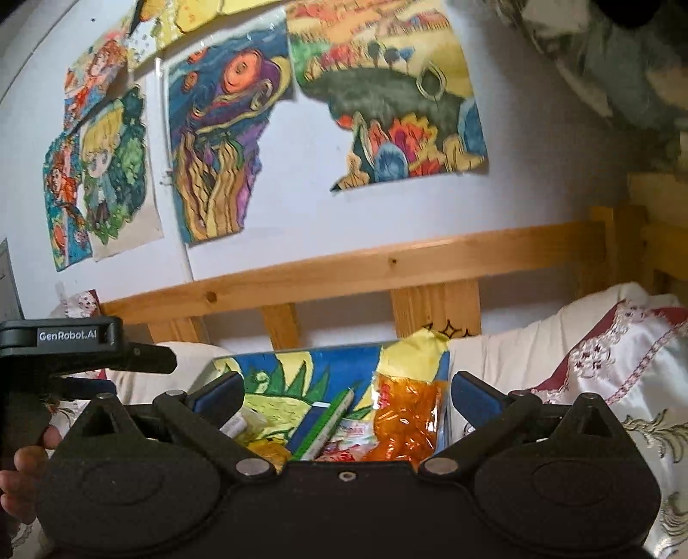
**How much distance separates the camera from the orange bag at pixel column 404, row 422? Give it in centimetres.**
Approximately 26.6 centimetres.

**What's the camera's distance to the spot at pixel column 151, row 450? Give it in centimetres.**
Roughly 5.3 centimetres from the viewpoint.

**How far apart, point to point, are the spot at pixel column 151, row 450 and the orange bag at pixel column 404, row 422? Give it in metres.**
It's about 0.244 metres.

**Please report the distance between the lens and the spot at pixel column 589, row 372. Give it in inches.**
It's 8.5 inches away.

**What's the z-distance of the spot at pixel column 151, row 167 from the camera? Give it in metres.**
The camera is 0.497 metres from the spot at pixel column 151, row 167.

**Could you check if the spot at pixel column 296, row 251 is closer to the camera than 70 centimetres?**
yes

